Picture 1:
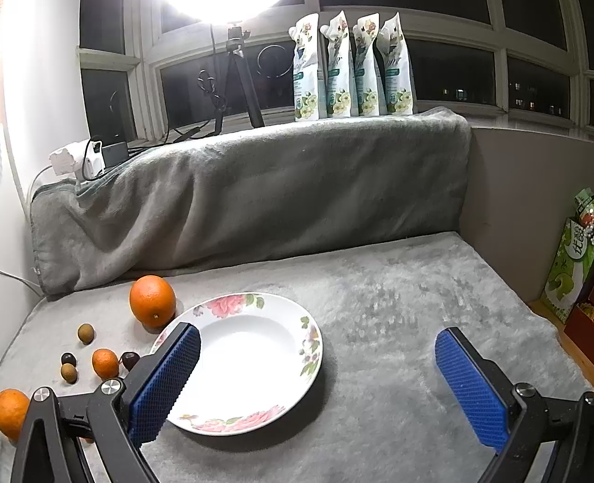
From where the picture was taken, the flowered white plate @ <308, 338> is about 10 inches away.
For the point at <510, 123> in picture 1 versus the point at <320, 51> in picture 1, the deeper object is the point at <510, 123> in picture 1.
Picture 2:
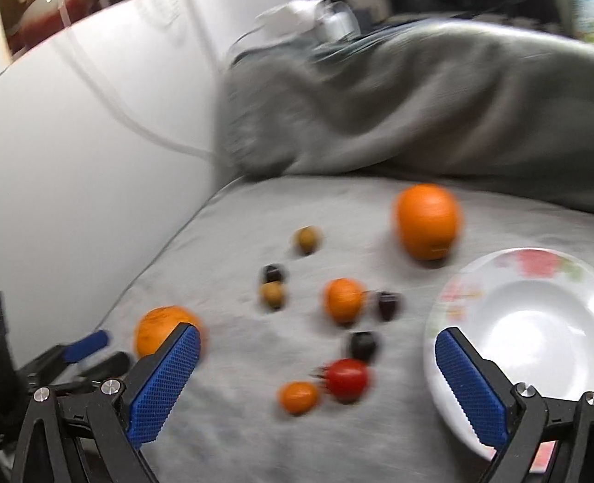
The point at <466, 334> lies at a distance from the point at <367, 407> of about 3 inches.
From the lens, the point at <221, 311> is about 11 inches away.
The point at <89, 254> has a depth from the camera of 13 inches.
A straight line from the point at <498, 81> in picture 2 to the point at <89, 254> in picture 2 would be 21 inches long.
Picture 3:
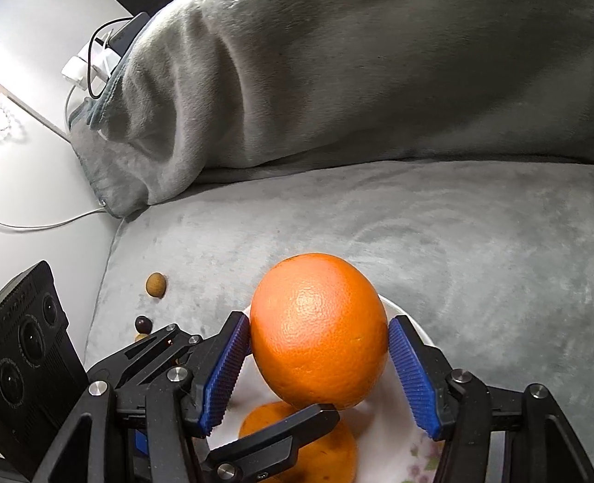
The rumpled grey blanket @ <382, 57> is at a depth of 5 inches.
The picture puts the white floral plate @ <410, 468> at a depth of 4 inches.
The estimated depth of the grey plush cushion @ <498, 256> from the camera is 6 inches.
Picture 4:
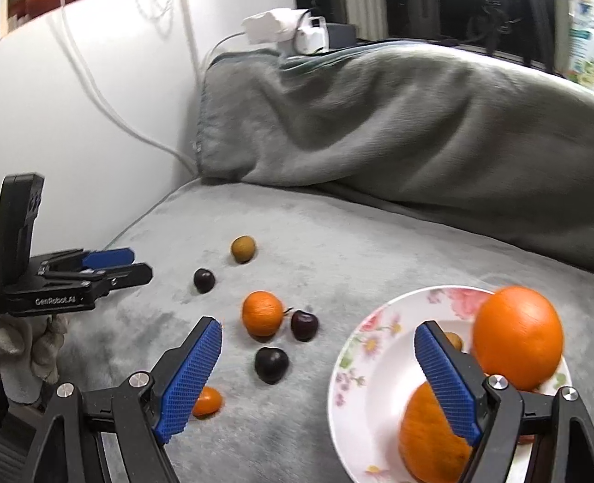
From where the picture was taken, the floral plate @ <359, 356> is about 7 inches away.
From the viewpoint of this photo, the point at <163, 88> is 15 inches away.
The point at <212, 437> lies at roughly 6 inches from the camera.
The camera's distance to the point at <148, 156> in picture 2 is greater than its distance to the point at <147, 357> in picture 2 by 12 inches.
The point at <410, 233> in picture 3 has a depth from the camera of 8 inches.
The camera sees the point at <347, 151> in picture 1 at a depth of 15 inches.
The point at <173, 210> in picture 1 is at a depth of 15 inches.
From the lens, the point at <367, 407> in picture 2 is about 7 inches away.
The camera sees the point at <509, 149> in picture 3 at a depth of 6 inches.
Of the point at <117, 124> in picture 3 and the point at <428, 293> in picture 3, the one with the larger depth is the point at <117, 124> in picture 3.
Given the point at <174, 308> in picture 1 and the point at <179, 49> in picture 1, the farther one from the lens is the point at <179, 49> in picture 1.
